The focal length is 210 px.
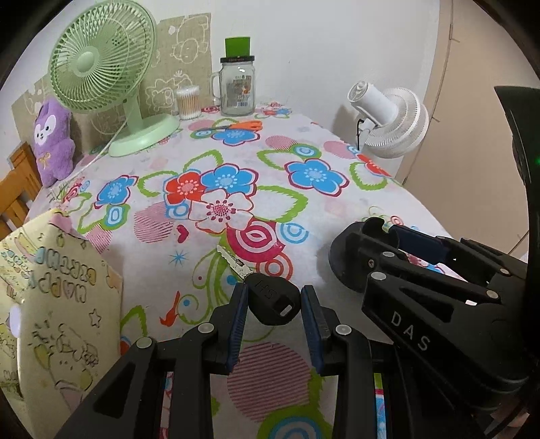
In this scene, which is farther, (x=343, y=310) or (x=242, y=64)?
(x=242, y=64)

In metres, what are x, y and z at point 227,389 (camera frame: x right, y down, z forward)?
(-0.030, 0.103, 0.110)

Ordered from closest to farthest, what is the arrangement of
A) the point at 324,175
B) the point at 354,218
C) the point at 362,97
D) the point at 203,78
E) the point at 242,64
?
the point at 354,218
the point at 324,175
the point at 242,64
the point at 203,78
the point at 362,97

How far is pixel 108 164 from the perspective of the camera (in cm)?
29.0

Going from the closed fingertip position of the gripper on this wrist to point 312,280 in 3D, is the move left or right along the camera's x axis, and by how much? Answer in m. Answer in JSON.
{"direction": "right", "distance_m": 0.033}

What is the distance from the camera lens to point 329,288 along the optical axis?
160 mm

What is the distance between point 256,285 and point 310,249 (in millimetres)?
80

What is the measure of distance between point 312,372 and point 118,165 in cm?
41.1

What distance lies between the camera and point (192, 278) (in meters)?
0.162

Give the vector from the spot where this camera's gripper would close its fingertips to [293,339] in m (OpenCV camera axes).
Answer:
(0.016, 0.039, 0.004)

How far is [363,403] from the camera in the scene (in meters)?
0.039

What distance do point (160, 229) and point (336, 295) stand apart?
0.180m

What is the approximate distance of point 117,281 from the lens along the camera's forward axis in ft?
0.469

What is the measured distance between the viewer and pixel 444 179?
2.583 ft

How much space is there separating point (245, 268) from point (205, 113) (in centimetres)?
43.1

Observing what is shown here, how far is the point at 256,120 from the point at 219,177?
0.706ft

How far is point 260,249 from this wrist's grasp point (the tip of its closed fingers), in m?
0.057

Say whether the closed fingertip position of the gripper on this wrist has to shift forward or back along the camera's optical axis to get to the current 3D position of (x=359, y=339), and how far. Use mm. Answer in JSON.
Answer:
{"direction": "back", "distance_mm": 65}

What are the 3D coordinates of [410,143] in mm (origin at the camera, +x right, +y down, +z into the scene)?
(423, -285, 485)

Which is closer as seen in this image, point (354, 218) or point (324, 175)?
point (354, 218)

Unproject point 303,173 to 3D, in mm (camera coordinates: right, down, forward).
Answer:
(41, -80, 258)

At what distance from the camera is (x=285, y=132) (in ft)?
1.121

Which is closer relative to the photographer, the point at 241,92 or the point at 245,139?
the point at 245,139

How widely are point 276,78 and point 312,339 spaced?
0.643 meters

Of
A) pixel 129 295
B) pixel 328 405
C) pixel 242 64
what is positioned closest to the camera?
pixel 328 405

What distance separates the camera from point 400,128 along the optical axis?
1.600 ft

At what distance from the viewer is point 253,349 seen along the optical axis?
0.425 ft
